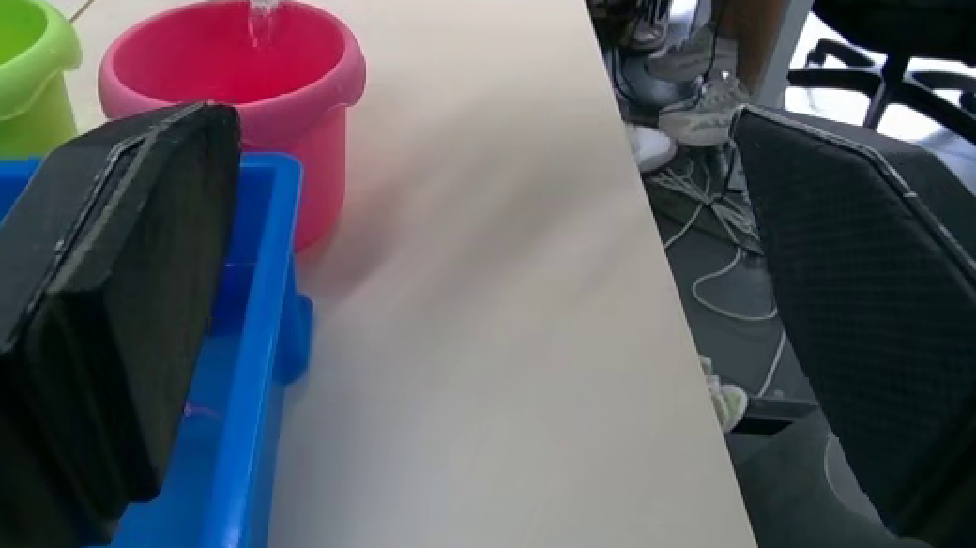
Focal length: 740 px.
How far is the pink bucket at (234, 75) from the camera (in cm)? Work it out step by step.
True size ≈ 10.8 cm
Endpoints: (151, 17), (344, 151)
Size in pixels = √((344 - 151)² + (151 - 17)²) = 235 px
Depth = focal length · true size / size in pixels = 740 · 10.8 / 235 = 34.0 cm
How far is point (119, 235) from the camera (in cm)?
6.2
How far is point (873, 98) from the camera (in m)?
1.48
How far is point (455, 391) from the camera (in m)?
0.29
